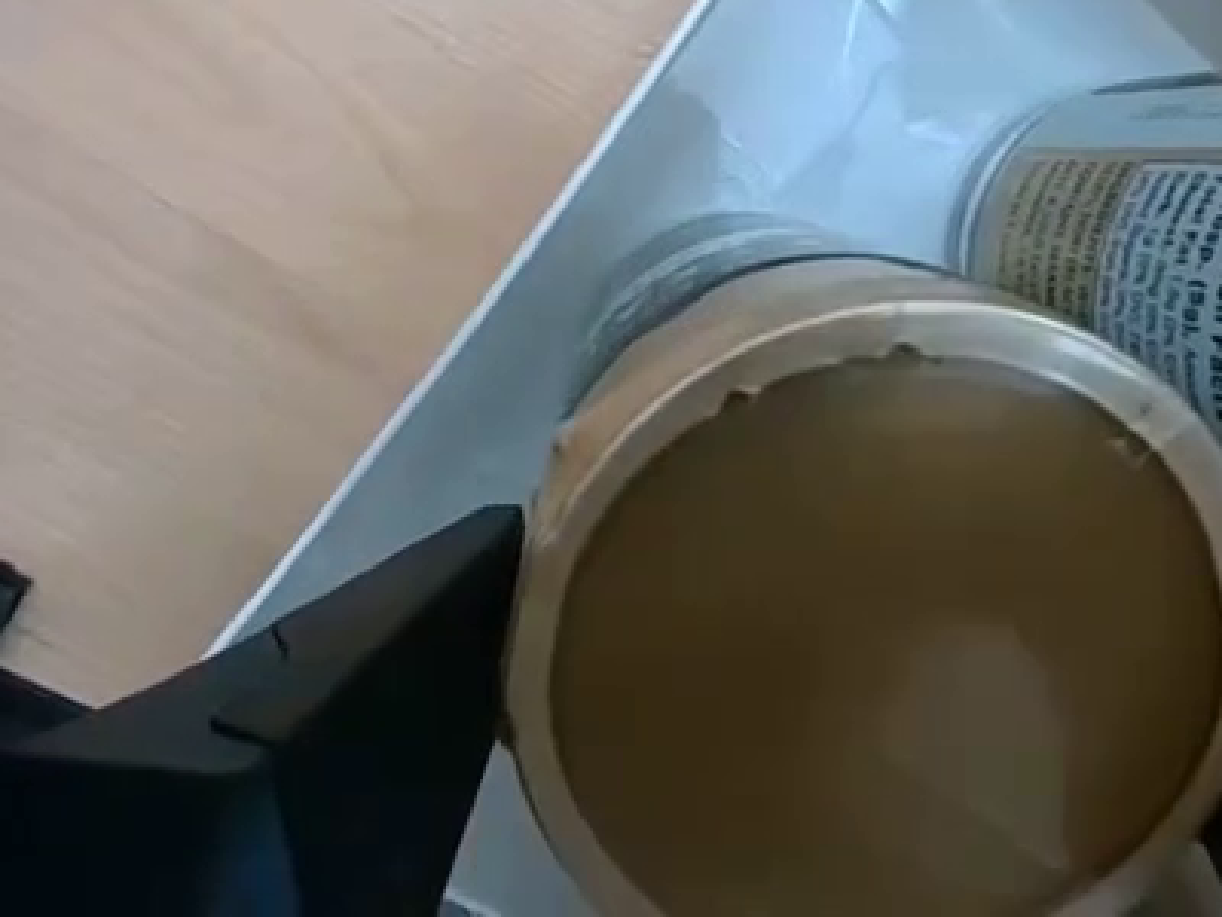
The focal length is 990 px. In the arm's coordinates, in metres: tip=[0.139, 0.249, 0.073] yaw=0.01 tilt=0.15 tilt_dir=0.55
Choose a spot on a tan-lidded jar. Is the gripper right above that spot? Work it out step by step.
Tan-lidded jar: pixel (890, 625)
Spot straight below the gripper: (823, 537)
Gap right in the picture: about -0.002 m
Gap up in the picture: about 0.008 m, after correcting for the viewing angle (in raw pixels, the point is below the landing spot)
Picture right, in the arm's axes = (cos(yaw), sin(yaw)) = (cos(0.01), sin(0.01)) = (1.000, 0.010)
Picture up, in the arm's axes = (-sin(yaw), cos(yaw)) = (-0.010, 1.000)
Move = gap right * picture right + gap up * picture up = -0.002 * (1.000, 0.010) + 0.008 * (-0.010, 1.000) = (-0.002, 0.008) m
Target = tip + move = (0.139, 0.249) + (-0.002, 0.008) = (0.137, 0.257) m
Distance to move = sqrt((-0.002)^2 + 0.008^2) = 0.008 m
Lined up (within 0.02 m)? 0.008 < 0.02, so yes
